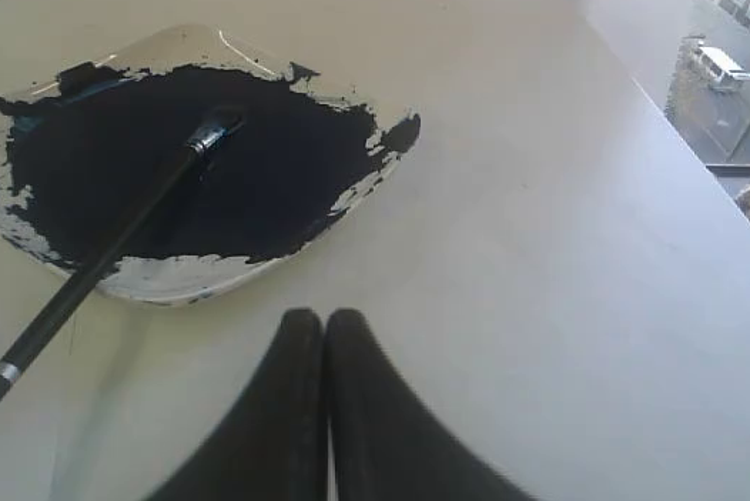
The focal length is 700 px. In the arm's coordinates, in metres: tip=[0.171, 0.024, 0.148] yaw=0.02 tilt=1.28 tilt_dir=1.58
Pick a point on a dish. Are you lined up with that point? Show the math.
Dish: pixel (186, 279)
Spot straight below the gripper: below the picture
Error right in the picture ≈ -0.051 m
Error up in the picture ≈ 0.169 m
Picture right, in the arm's axes = (cos(yaw), sin(yaw)) = (cos(0.02), sin(0.02)) = (1.000, 0.020)
Picture up, in the arm's axes = (-sin(yaw), cos(yaw)) = (-0.020, 1.000)
Move = error right × picture right + error up × picture up = -0.051 × (1.000, 0.020) + 0.169 × (-0.020, 1.000) = (-0.054, 0.168) m
New position = tip + move = (0.171, 0.024) + (-0.054, 0.168) = (0.117, 0.192) m
Length of the move = √((-0.054)² + 0.168²) = 0.176 m
Lined up (within 0.02 m)? 0.176 ≥ 0.02, so no
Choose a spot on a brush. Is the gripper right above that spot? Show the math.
Brush: pixel (72, 300)
Spot straight below the gripper: below the picture
Error right in the picture ≈ -0.092 m
Error up in the picture ≈ 0.132 m
Picture right, in the arm's axes = (cos(yaw), sin(yaw)) = (cos(0.02), sin(0.02)) = (1.000, 0.020)
Picture up, in the arm's axes = (-sin(yaw), cos(yaw)) = (-0.020, 1.000)
Move = error right × picture right + error up × picture up = -0.092 × (1.000, 0.020) + 0.132 × (-0.020, 1.000) = (-0.095, 0.130) m
New position = tip + move = (0.171, 0.024) + (-0.095, 0.130) = (0.076, 0.154) m
Length of the move = √((-0.095)² + 0.130²) = 0.161 m
Lined up (within 0.02 m)? 0.161 ≥ 0.02, so no
